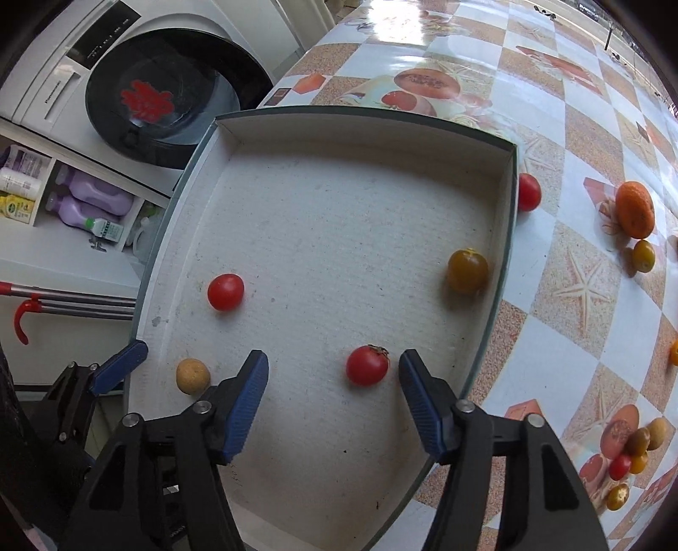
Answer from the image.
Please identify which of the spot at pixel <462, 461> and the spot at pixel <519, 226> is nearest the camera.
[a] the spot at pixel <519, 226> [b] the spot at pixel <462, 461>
b
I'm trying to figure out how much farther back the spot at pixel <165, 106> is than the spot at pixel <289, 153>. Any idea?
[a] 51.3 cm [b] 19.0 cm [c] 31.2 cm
b
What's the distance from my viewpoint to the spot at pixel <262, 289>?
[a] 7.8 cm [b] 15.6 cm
b
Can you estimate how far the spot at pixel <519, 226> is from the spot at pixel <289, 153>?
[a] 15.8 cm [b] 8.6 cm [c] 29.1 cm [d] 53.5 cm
a
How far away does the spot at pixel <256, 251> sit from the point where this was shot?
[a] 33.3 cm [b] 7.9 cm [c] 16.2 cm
c
